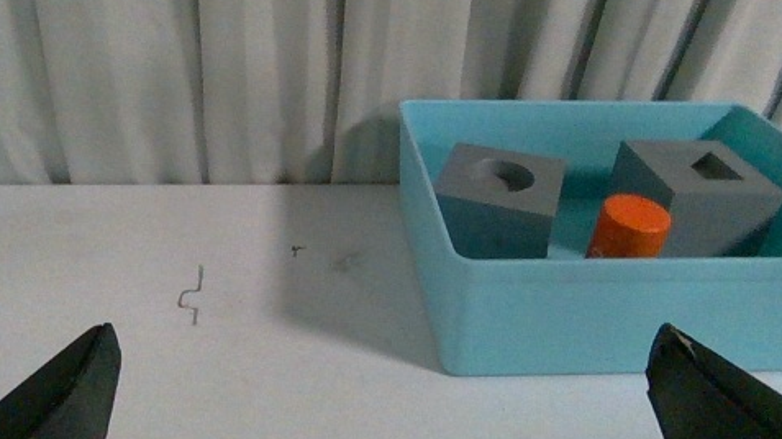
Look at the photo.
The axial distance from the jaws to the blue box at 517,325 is 9.1 inches.
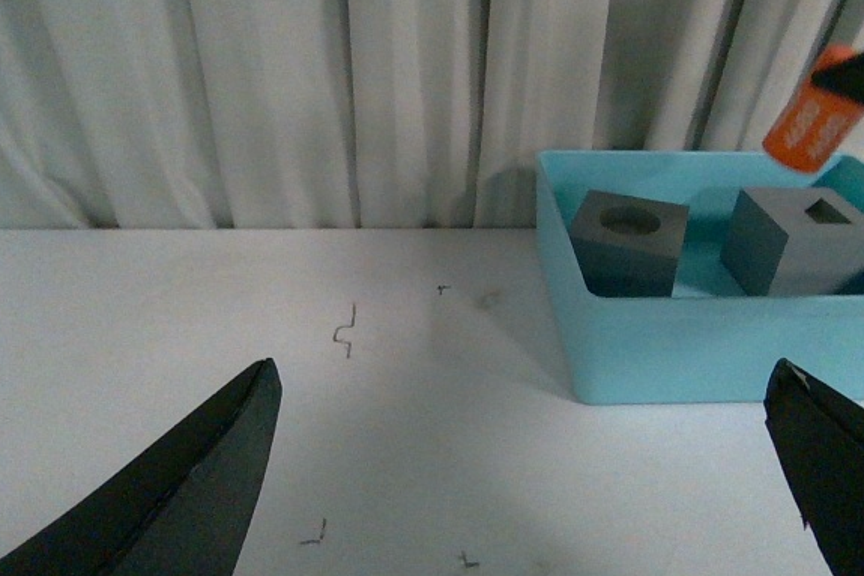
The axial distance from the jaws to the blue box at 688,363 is 9.2 inches.
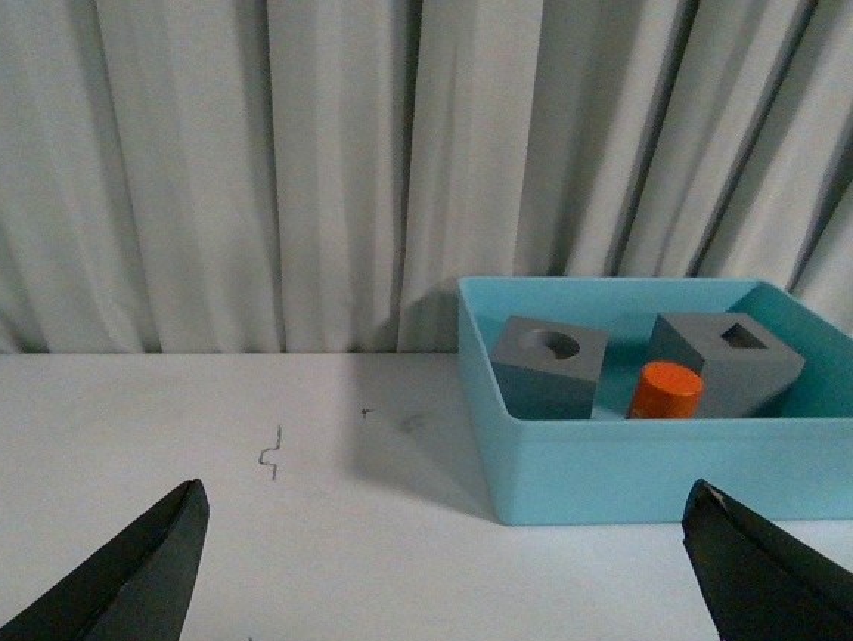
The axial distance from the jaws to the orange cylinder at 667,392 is 11.9 inches.
